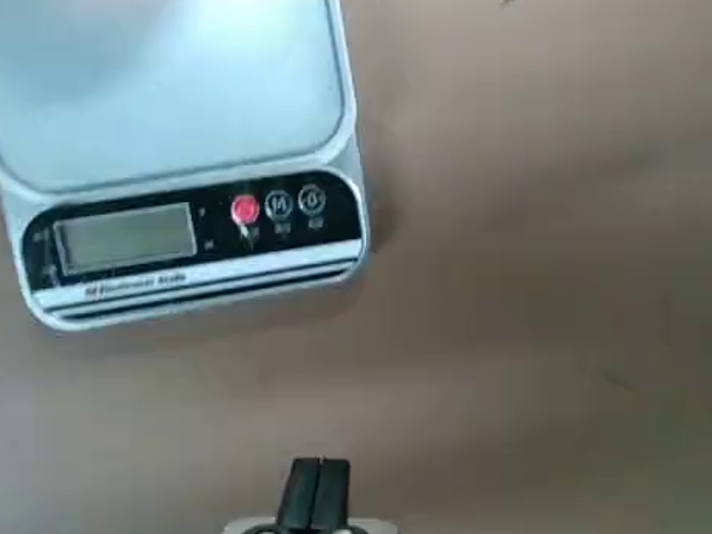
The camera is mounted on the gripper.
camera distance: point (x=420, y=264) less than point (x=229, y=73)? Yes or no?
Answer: no
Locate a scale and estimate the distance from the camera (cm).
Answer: (x=153, y=104), 23.7 centimeters
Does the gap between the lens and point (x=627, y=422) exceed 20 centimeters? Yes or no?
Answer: yes
